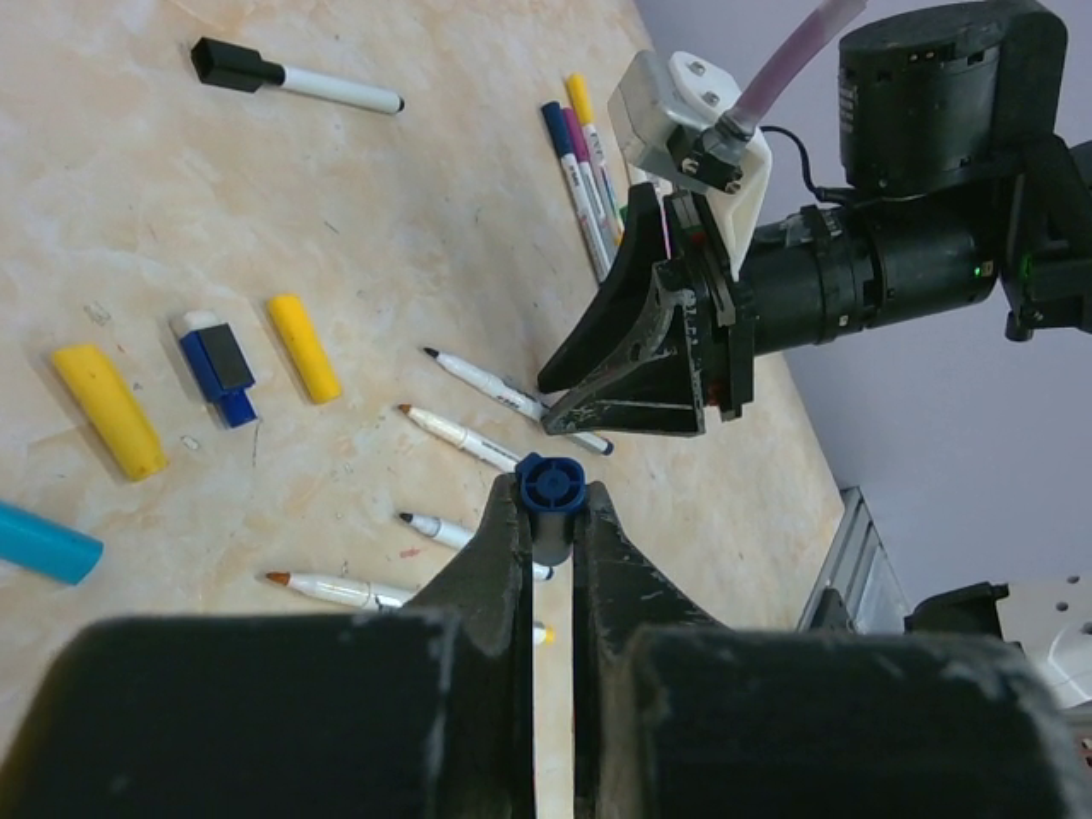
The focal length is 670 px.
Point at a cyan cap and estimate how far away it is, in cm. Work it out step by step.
Position in the image: (34, 543)
Opposite edges: (34, 570), (53, 522)
Size in pixels = sqrt((53 - 34)^2 + (570 - 522)^2) = 52 px
True size: about 1.2 cm
Distance from the camera = focal length * true size / size in pixels = 670 * 1.2 / 52 = 15.5 cm
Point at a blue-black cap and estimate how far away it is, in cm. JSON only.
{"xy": [217, 355], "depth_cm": 21.4}
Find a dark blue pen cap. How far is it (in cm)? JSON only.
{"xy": [551, 485], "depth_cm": 12.7}
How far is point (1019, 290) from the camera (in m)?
0.255
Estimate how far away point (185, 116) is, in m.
0.245
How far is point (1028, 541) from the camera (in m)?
0.701
